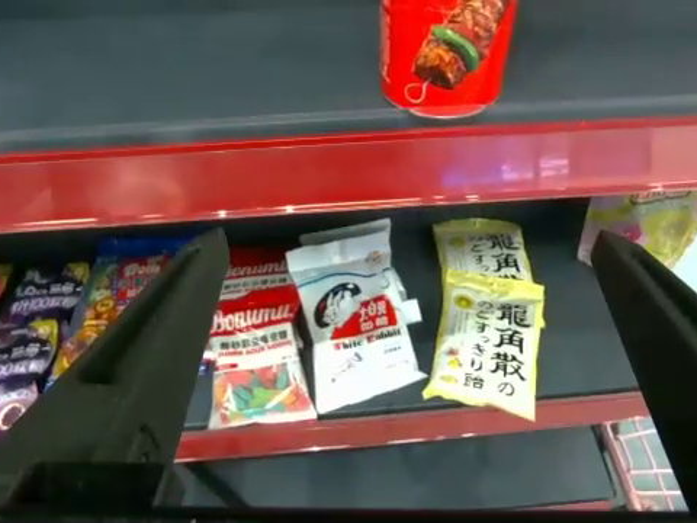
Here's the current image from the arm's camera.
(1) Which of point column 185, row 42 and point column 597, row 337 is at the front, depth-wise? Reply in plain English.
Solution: Point column 185, row 42, by the look of it.
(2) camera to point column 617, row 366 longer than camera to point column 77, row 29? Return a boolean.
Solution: true
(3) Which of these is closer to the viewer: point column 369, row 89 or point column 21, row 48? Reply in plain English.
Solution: Looks like point column 369, row 89.
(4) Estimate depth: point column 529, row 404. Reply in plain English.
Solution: 0.552 m from the camera.
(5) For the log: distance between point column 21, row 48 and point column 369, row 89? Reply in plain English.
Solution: My estimate is 0.238 m.
